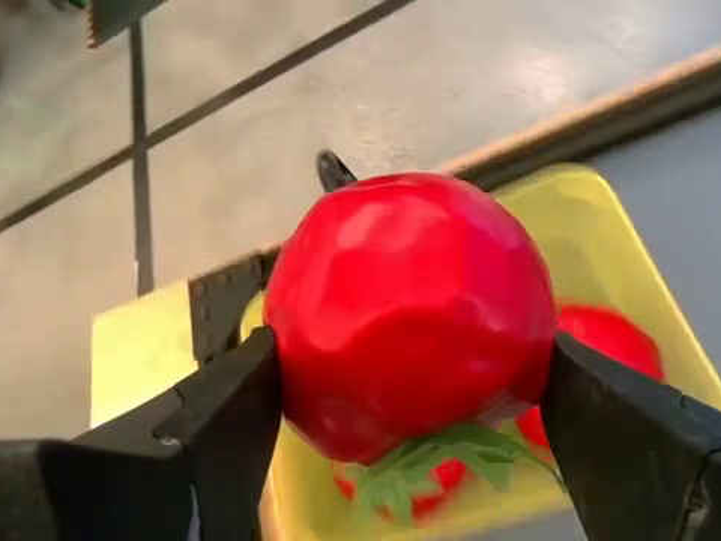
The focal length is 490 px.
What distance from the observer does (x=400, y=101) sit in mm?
1445

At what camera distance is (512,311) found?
8.9 cm

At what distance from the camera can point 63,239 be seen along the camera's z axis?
1.81 meters

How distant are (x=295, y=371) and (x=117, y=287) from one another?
1685mm

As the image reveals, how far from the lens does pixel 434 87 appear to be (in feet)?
4.63

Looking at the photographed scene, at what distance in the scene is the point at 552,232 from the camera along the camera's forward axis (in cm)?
24.9

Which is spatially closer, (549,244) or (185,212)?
(549,244)

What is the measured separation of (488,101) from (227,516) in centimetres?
135.4

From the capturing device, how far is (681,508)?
6.2cm

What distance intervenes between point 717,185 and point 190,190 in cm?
161.3

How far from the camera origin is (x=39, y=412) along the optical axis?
1.53m

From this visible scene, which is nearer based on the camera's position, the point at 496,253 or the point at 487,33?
the point at 496,253

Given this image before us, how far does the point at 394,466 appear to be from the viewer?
0.316 feet

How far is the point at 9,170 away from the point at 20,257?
569 mm

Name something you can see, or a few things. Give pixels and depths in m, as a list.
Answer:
- red strawberry (403,307): 0.086 m
- yellow-green basket (628,248): 0.209 m

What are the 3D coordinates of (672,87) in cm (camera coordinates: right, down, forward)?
(17.7, -10.4, 27.4)

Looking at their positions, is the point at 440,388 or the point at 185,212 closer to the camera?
the point at 440,388

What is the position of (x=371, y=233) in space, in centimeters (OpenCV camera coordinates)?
(0.2, -0.7, 9.3)
